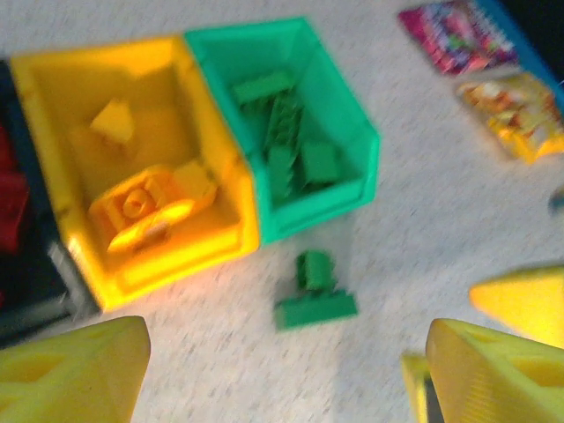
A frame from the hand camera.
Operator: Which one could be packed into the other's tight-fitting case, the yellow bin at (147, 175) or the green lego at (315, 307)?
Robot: The green lego
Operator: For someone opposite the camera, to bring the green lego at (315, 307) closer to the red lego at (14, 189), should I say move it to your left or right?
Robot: Right
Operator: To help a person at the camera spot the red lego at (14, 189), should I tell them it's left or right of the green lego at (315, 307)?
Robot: Left
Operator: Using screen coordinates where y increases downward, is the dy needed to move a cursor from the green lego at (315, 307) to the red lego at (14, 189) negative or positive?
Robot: Negative
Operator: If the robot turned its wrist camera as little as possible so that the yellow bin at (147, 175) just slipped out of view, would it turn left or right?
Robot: Right
